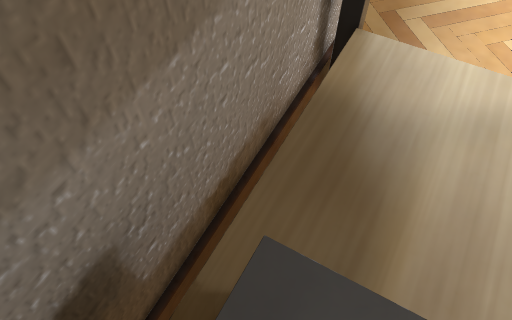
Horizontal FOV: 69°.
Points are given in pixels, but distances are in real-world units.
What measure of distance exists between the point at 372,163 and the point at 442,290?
8.68 inches

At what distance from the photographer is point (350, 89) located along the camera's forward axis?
0.73m

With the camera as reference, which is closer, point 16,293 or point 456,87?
point 16,293

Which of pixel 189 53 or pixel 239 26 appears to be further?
pixel 239 26

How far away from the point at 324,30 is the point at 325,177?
1.508 feet

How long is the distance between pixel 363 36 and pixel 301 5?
19.5cm

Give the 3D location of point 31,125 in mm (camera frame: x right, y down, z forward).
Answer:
(-171, -26, 284)

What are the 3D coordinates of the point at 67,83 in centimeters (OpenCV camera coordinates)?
(-15.1, -6.1, 29.7)

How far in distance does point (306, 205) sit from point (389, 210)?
13.1cm

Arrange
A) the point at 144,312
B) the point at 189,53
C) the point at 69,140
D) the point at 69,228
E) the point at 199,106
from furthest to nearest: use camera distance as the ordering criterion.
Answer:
1. the point at 144,312
2. the point at 199,106
3. the point at 189,53
4. the point at 69,228
5. the point at 69,140

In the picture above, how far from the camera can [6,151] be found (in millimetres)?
274

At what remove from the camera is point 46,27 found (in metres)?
0.26

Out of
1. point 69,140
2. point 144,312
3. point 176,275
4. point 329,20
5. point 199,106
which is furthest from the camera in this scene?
point 329,20

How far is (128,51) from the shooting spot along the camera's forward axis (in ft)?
1.13

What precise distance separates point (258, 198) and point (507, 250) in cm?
37.8

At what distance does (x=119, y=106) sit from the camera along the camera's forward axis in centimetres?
36.3

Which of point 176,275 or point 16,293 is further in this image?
point 176,275

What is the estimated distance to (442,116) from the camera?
0.69 m

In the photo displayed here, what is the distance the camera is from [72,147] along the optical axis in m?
0.33

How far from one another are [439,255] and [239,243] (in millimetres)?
295

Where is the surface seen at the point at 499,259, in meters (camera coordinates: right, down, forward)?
(0.355, 0.145, 0.542)

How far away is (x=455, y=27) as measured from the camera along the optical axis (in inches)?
48.14

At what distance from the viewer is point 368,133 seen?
0.67 meters
